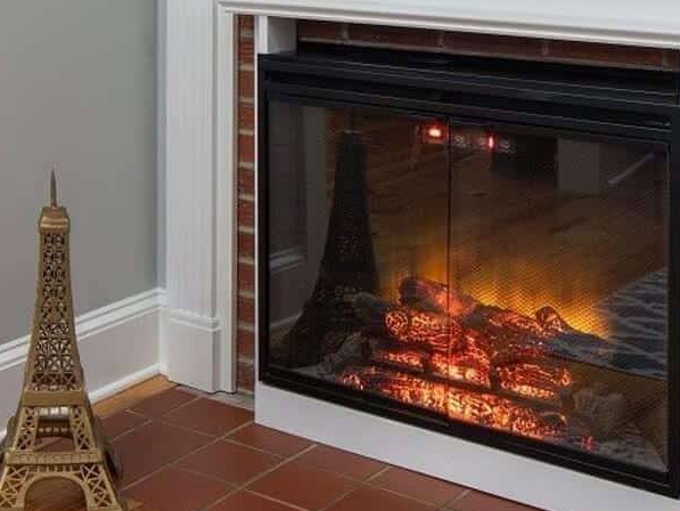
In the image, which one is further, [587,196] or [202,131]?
[202,131]

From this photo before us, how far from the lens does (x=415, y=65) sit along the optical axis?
2963 millimetres

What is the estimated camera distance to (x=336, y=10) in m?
3.06

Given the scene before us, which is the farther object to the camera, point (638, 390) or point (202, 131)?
point (202, 131)

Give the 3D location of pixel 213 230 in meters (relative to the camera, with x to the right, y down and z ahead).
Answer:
(-0.28, -0.05, 3.39)

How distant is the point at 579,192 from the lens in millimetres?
2793

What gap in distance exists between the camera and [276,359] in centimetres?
319

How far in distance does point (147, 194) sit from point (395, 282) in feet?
2.29

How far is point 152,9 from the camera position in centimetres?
339

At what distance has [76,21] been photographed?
3156 mm

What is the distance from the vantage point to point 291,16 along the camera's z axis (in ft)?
10.3

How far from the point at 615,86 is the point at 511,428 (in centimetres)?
65

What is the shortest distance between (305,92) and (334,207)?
23 cm

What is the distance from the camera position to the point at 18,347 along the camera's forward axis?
10.2ft

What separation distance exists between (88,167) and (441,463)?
3.10ft

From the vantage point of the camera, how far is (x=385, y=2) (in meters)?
3.06

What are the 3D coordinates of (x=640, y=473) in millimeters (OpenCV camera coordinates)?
(496, 364, 2759)

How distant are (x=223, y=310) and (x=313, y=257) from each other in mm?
360

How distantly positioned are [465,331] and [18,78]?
100 cm

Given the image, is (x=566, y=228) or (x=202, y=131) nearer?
(x=566, y=228)

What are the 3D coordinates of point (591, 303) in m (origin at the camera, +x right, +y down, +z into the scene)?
(0.43, 0.08, 2.82)
